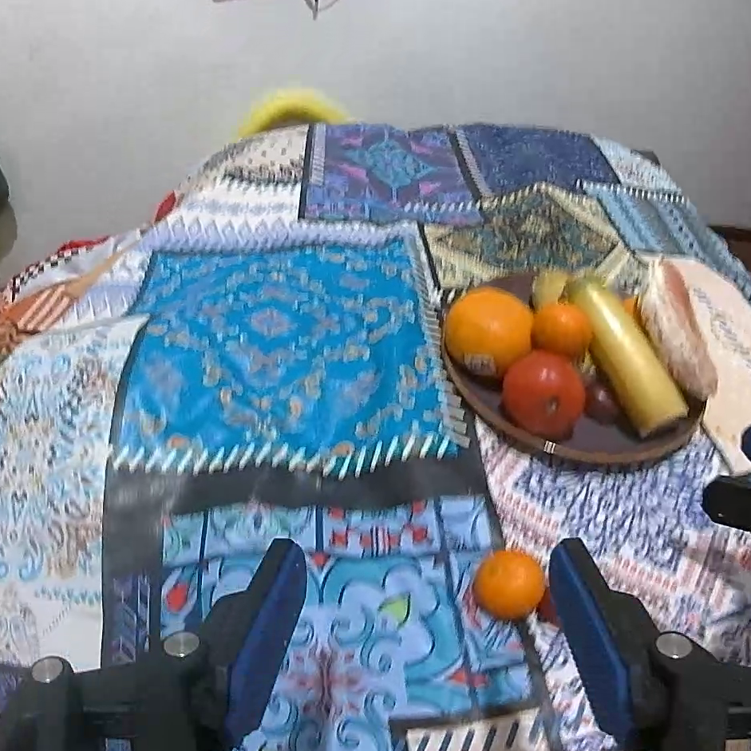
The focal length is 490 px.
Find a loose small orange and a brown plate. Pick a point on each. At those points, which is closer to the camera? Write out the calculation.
Loose small orange: pixel (508, 583), depth ≈ 21.2 cm
Brown plate: pixel (620, 452), depth ≈ 28.3 cm
Comparison: 21.2 < 28.3
Closer: loose small orange
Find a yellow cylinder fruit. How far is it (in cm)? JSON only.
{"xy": [636, 359], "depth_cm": 28.2}
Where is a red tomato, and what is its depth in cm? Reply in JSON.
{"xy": [543, 395], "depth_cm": 26.3}
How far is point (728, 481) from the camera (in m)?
0.151
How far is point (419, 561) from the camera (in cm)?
24.1
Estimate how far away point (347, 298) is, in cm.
38.1
